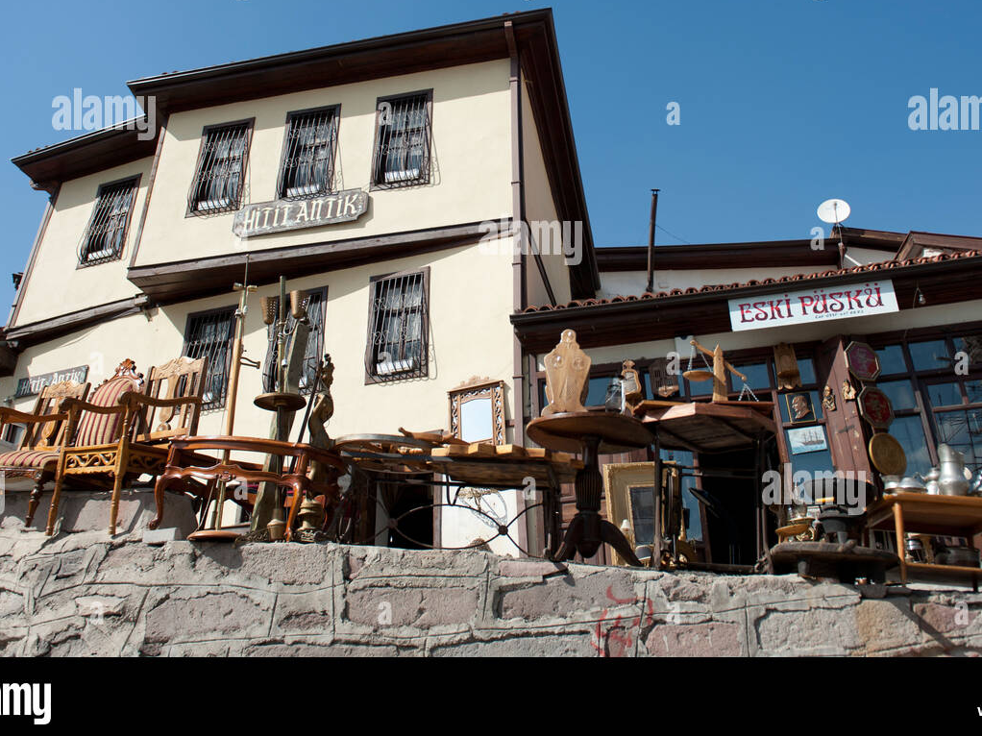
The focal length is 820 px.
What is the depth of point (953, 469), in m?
5.812
